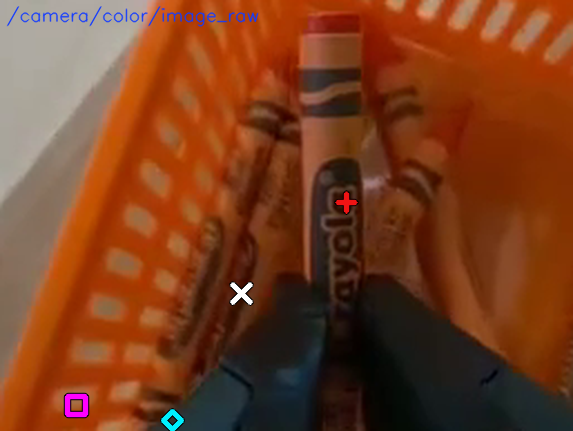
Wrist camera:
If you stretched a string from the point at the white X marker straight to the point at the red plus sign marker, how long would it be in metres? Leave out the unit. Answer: 0.049
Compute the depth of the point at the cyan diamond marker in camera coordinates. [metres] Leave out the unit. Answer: 0.064
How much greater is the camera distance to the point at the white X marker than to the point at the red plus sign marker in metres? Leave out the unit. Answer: 0.043
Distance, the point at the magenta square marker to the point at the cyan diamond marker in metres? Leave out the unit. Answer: 0.048
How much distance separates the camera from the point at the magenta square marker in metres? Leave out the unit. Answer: 0.106
